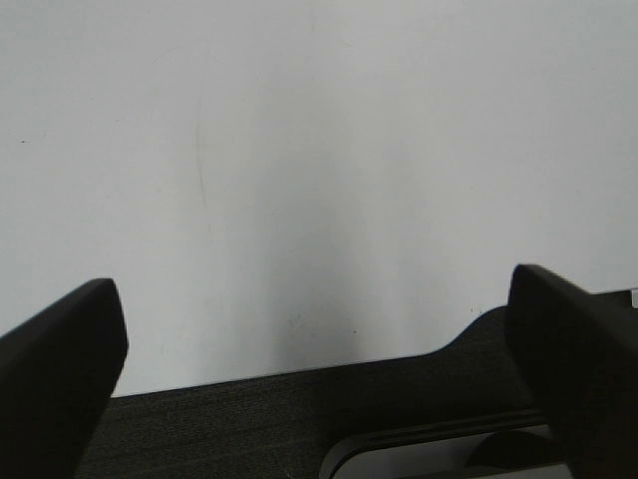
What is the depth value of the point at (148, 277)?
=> About 31.8 cm.
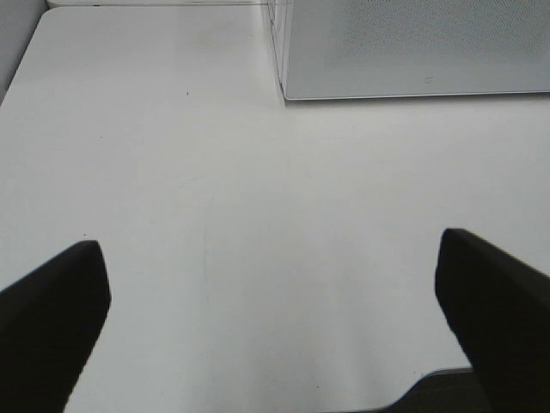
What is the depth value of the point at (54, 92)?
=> About 55.3 cm.
